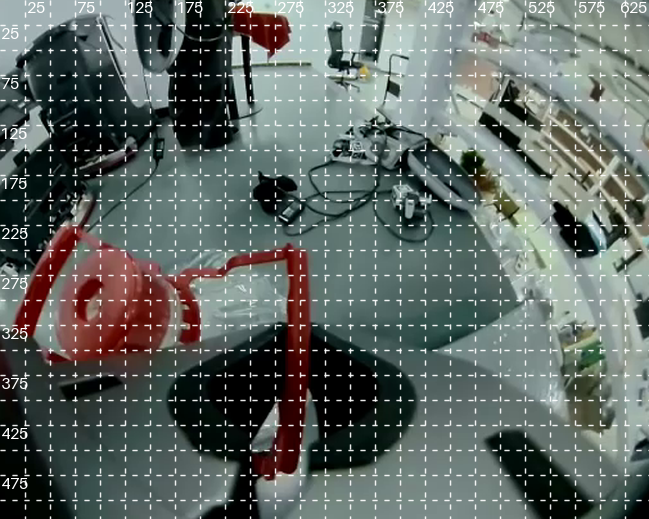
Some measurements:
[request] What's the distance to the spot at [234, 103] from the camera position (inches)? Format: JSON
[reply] {"result_in": 42.8}
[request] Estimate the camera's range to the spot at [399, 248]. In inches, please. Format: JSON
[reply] {"result_in": 29.1}
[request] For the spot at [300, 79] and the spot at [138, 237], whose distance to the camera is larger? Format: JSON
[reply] {"result": "spot at [300, 79]"}
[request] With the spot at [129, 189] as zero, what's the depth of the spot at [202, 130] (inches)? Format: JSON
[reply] {"result_in": 5.8}
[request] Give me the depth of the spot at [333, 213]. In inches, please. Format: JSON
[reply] {"result_in": 30.8}
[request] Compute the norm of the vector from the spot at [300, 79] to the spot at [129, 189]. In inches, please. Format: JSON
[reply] {"result_in": 109.0}
